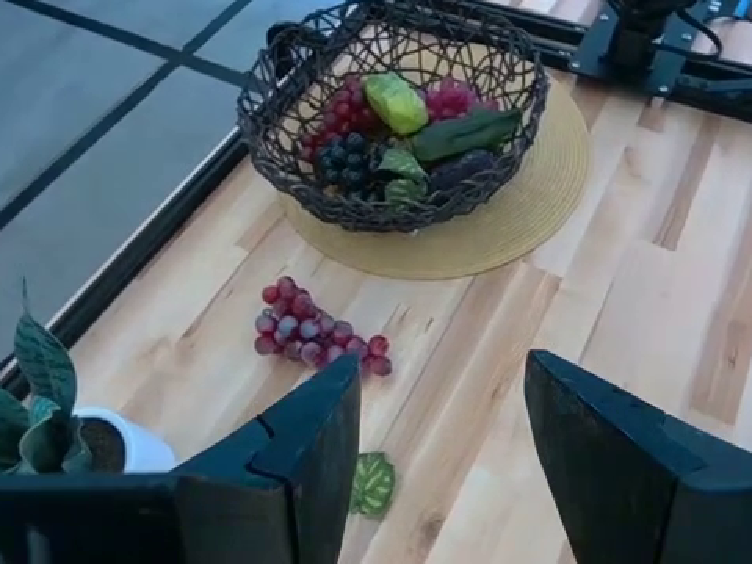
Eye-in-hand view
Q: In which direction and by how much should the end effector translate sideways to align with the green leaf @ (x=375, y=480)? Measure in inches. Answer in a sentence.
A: The lateral shift required before the jaws line up with the green leaf @ (x=375, y=480) is 1.1 inches left.
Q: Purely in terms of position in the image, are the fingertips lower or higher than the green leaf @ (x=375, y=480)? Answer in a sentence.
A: In the image, the fingertips appear higher than the green leaf @ (x=375, y=480).
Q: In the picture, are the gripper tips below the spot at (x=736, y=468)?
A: No.
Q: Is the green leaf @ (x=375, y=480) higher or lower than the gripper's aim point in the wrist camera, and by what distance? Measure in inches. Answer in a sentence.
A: The vertical component of the green leaf @ (x=375, y=480)'s offset from the gripper axis, in the wrist image, is 9.1 inches down.
